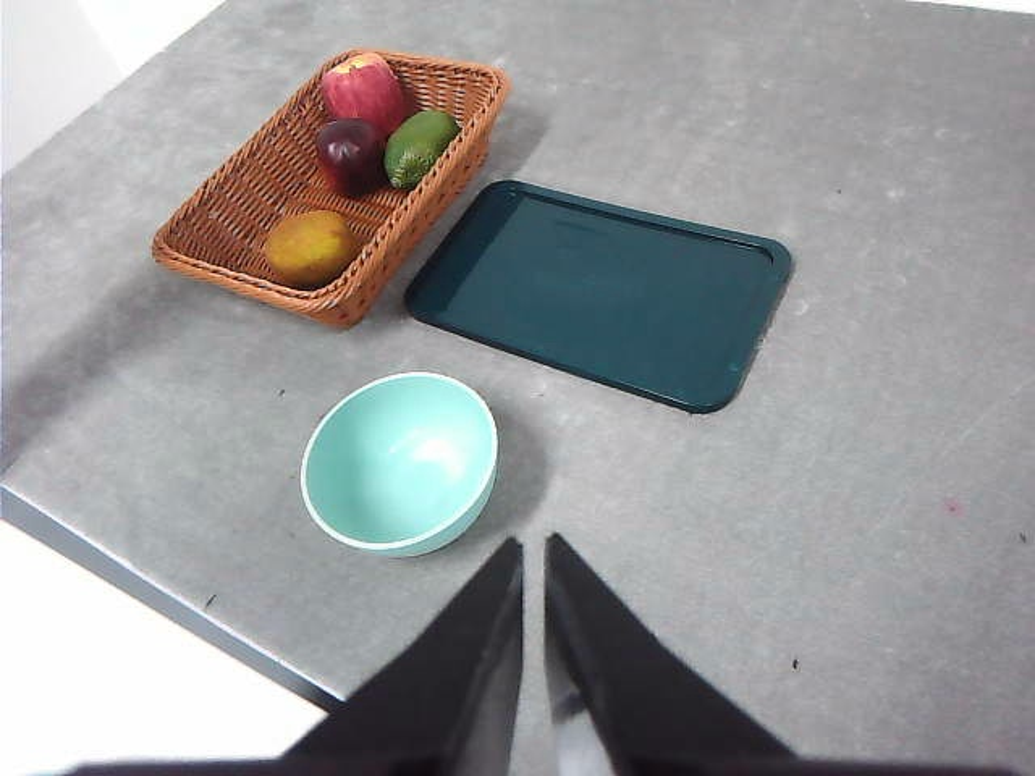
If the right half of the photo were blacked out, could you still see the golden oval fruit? Yes
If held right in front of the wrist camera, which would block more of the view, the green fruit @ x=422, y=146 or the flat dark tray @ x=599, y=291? The flat dark tray
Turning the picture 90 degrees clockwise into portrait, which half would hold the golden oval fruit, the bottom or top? Top
